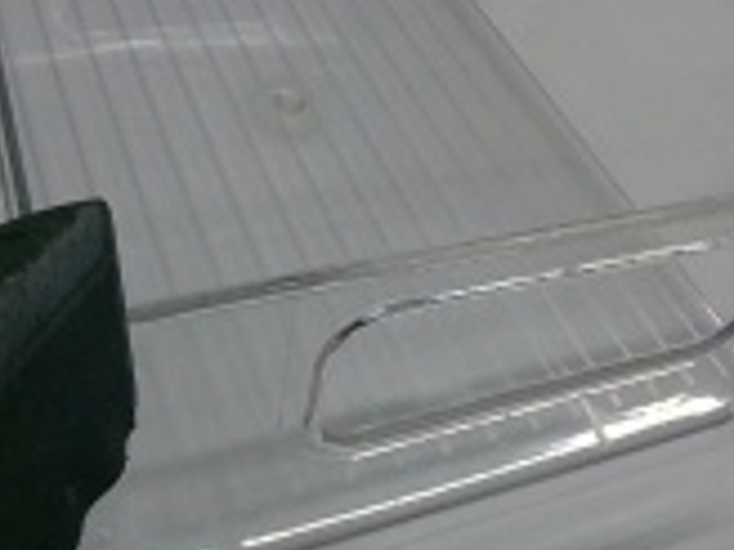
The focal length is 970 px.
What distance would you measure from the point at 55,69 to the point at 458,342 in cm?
13.4

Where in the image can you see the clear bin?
[552, 328]

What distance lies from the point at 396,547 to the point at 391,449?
21mm

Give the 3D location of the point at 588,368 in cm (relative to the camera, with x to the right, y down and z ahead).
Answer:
(5.1, 2.1, 21.8)

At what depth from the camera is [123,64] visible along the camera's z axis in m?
0.273

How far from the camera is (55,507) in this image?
8.3cm

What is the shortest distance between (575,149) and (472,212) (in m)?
0.046

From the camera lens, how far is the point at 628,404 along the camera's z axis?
21.2cm

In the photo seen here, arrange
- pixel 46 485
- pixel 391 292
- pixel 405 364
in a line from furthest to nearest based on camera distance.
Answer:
pixel 405 364
pixel 391 292
pixel 46 485

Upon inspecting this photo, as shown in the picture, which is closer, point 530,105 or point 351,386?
point 351,386

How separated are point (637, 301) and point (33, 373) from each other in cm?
18.2

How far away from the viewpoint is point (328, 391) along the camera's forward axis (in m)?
0.205

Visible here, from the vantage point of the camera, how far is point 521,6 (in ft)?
1.076

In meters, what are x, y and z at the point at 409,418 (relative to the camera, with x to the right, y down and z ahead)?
(0.009, 0.030, 0.201)

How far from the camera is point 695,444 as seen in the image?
208 mm

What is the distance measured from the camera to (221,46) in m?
0.284

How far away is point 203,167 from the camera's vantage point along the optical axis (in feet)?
0.812
